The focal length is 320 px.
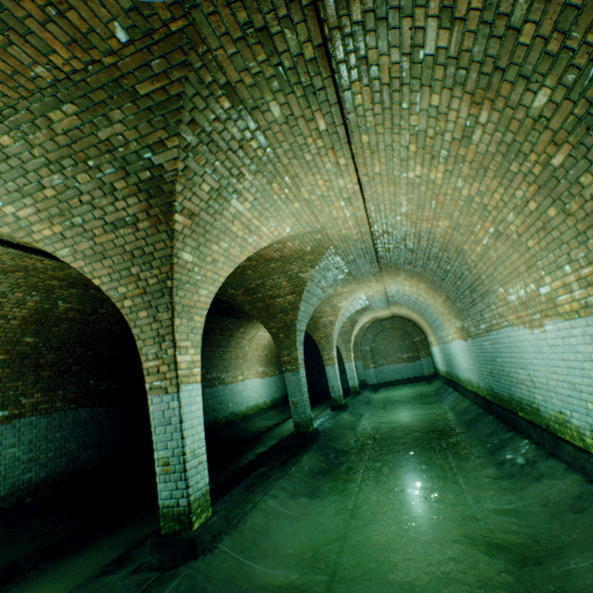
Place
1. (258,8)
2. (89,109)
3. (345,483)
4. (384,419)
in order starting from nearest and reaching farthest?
1. (258,8)
2. (89,109)
3. (345,483)
4. (384,419)

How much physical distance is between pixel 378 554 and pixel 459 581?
0.96 m

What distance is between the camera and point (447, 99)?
116 inches

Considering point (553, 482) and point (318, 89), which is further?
point (553, 482)

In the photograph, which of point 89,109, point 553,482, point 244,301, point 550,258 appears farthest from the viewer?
point 244,301

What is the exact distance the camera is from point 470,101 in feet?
9.32

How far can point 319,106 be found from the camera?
10.4 ft

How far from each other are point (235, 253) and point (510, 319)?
462 cm

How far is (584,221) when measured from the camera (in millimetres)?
2745

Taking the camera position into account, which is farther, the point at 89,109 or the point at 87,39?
the point at 89,109

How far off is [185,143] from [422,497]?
5.88 m

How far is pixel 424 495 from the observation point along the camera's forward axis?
5006mm

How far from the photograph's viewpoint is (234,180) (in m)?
3.95

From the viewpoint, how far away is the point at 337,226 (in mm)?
5938

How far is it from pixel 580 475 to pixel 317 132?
503 centimetres

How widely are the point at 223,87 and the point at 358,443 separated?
8.31 m

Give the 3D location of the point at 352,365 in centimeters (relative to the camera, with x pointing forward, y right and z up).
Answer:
(1796, 320, -394)

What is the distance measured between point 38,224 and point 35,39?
2.13 metres

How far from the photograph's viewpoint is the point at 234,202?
4.24 m

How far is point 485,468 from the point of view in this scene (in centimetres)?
518

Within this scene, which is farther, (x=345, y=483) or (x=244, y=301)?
(x=244, y=301)

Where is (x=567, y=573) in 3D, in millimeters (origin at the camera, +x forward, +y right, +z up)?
(2657, 2343, -2395)

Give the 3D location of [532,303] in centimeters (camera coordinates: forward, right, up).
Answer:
(424, 320, -10)
